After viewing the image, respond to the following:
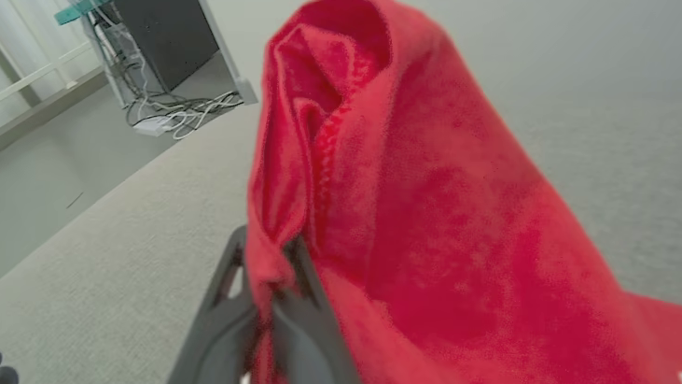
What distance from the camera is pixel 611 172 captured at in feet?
0.901

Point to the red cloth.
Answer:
[441,257]

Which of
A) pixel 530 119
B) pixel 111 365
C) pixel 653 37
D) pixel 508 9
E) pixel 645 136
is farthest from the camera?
pixel 508 9

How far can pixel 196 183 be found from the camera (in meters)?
0.400

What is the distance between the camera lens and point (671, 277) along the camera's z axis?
0.206 metres

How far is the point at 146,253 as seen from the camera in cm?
32.7

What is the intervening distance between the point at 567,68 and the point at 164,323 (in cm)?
57.0

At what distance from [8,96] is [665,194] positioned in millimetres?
3277

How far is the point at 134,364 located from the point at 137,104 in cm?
206.5

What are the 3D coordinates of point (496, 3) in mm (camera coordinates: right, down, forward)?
(193, -237, 620)

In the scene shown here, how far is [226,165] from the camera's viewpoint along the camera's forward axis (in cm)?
41.0

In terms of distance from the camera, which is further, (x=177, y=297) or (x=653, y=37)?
(x=653, y=37)

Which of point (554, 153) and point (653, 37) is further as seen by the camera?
point (653, 37)

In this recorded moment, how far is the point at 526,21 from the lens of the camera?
61.0cm

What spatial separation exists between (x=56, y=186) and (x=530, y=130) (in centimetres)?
184.6

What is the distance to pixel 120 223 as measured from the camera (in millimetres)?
382

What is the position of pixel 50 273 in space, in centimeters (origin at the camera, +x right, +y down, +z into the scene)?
(-24.3, 6.8, 35.0)

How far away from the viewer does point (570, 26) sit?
0.584 meters
